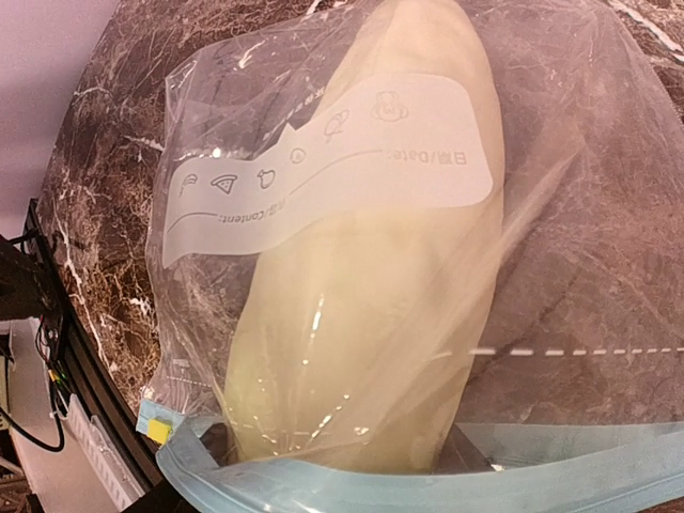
Of pixel x=553, y=391 and pixel x=170, y=348, the one with the larger depth is pixel x=170, y=348.
Of pixel x=43, y=277 and pixel x=499, y=49, the one with the larger depth is pixel x=43, y=277.
Of pixel x=226, y=13 and pixel x=626, y=363, the one with the larger depth is pixel x=226, y=13.
The image puts pixel x=540, y=72 at a depth of 12 cm.
Pixel x=626, y=363 and pixel x=499, y=49 sit about 13 cm from each other.
Between pixel x=170, y=348 and pixel x=540, y=72, the distance is 25 cm.
